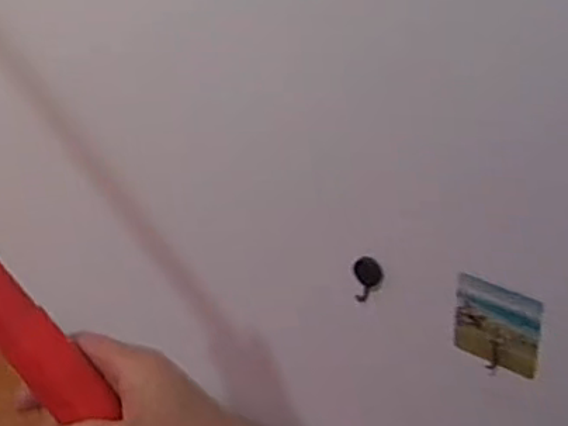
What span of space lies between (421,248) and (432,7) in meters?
0.21

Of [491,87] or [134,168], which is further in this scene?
[134,168]

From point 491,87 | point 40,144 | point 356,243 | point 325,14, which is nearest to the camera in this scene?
point 491,87

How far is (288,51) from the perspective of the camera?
27.52 inches

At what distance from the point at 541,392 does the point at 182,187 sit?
17.24 inches

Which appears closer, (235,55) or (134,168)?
(235,55)

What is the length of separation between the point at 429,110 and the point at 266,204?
0.25m

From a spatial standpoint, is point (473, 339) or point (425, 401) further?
point (425, 401)

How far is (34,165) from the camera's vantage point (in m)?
1.09

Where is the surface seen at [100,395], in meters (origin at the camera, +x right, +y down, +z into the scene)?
(-0.087, 0.087, 0.376)

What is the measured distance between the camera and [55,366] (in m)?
0.37

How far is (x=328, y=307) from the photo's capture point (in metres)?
0.79

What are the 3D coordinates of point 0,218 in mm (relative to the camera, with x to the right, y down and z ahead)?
(-401, 8, 1118)

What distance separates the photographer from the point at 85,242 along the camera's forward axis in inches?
43.11

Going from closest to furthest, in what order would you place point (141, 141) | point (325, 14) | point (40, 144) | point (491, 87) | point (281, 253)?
point (491, 87) < point (325, 14) < point (281, 253) < point (141, 141) < point (40, 144)

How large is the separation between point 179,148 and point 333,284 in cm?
23.9

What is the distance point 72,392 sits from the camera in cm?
37.1

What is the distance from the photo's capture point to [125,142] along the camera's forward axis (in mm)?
913

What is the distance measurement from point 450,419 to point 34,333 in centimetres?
49.7

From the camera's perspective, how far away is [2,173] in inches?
43.18

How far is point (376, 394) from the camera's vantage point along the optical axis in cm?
80.2

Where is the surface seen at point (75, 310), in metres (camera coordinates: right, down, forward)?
(-0.298, 0.138, 1.129)

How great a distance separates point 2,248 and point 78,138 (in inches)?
10.39
